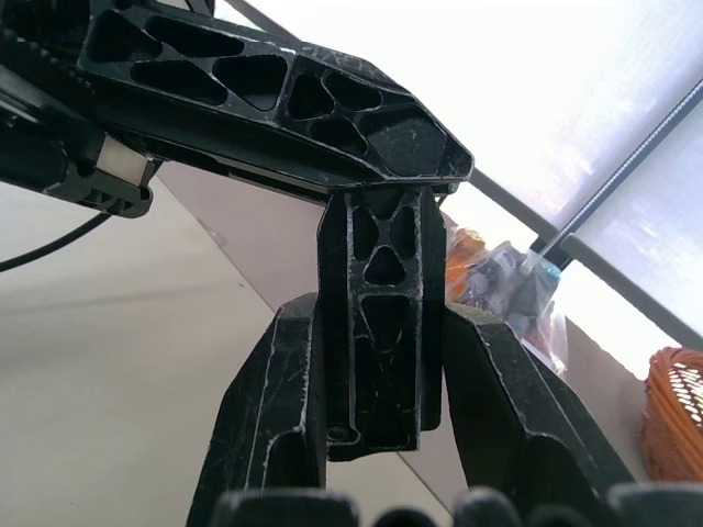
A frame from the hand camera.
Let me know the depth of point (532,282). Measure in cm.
Around 48.2 centimeters.
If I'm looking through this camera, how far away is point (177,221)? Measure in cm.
Around 38.8 centimeters.
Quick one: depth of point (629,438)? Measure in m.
Around 0.452 meters.
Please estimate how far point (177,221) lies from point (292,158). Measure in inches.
Around 13.3 inches.
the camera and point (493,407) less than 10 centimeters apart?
Yes.
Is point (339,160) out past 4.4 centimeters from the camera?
Yes.
